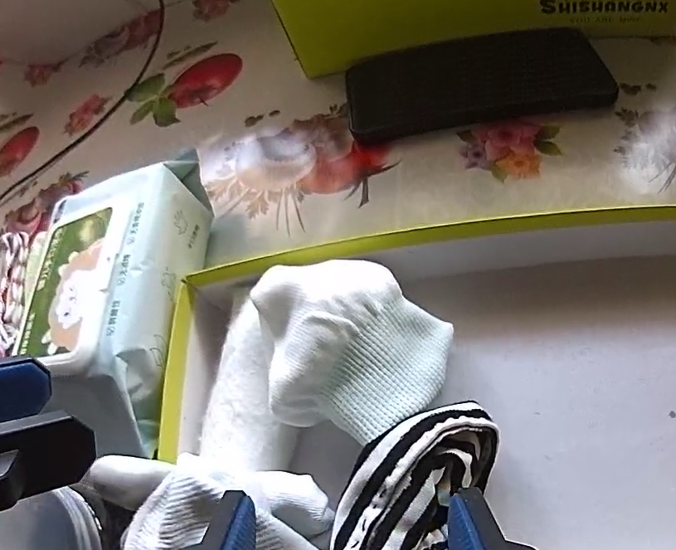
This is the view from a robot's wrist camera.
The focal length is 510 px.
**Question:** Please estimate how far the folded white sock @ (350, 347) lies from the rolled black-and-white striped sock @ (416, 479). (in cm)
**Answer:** About 5.4 centimetres

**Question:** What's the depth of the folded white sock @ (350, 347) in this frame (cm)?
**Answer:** About 18.6 centimetres

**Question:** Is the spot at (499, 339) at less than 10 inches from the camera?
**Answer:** Yes

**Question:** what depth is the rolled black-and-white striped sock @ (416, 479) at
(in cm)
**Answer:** About 15.8 centimetres

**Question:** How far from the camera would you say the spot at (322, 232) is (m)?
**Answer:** About 0.274 metres

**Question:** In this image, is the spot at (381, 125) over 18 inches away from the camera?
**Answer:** No

